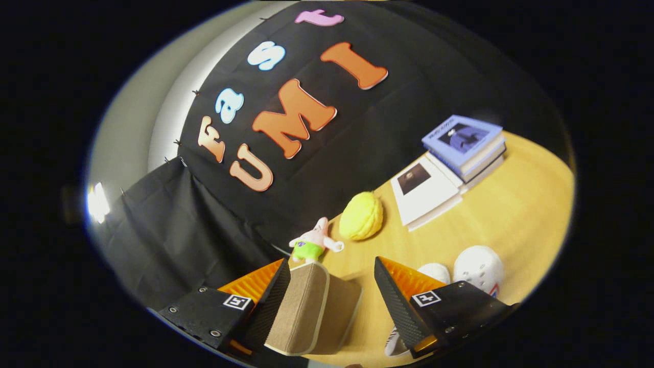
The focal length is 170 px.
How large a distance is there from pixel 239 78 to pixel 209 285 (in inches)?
53.90

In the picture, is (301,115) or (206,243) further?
(206,243)

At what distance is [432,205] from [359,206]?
0.704 ft

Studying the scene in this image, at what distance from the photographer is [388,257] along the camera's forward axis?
0.377 m

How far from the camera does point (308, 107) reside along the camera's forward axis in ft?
2.166

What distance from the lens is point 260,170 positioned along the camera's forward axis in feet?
2.940

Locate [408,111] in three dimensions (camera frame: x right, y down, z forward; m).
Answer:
(0.325, -0.384, 0.581)

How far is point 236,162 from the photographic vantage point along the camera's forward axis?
2.960 feet

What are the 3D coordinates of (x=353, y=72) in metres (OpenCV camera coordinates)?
(0.094, -0.574, 0.532)

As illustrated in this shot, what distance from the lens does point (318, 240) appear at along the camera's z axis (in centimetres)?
60.9

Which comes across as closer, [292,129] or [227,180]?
[292,129]

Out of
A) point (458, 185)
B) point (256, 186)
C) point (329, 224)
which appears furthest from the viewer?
point (256, 186)

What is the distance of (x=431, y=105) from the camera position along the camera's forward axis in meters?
0.533

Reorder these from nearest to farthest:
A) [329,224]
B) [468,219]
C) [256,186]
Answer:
[468,219], [329,224], [256,186]

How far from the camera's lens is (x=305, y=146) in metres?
0.769

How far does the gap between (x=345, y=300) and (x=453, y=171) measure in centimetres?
43.9

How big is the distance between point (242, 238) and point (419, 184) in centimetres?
112.0

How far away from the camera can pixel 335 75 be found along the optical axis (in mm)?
556

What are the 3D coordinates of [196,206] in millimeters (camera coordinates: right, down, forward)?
(-956, 130, 898)

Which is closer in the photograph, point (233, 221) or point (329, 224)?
point (329, 224)

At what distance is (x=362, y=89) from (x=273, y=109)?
428mm

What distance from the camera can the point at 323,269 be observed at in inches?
11.98

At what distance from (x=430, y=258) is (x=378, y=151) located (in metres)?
0.565
